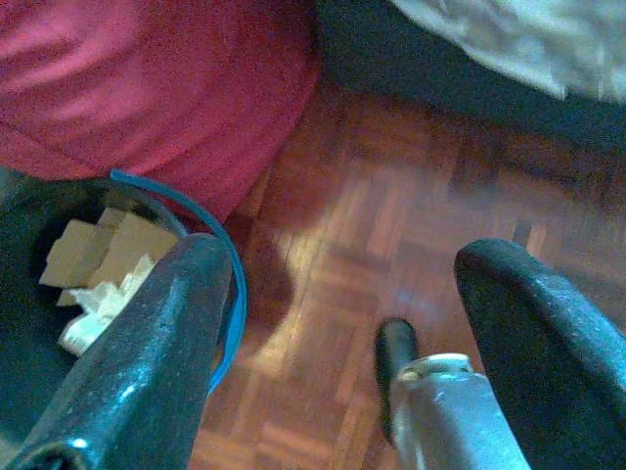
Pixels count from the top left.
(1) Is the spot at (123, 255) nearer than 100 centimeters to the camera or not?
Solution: Yes.
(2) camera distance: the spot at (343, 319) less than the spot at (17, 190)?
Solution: No.
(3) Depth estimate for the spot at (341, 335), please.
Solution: Close to 67.4 centimeters.
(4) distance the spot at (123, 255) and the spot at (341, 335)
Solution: Approximately 36.9 centimeters.
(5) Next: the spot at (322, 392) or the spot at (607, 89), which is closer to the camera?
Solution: Pretty sure it's the spot at (607, 89).
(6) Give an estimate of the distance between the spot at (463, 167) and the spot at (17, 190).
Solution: Just about 63.5 centimeters.
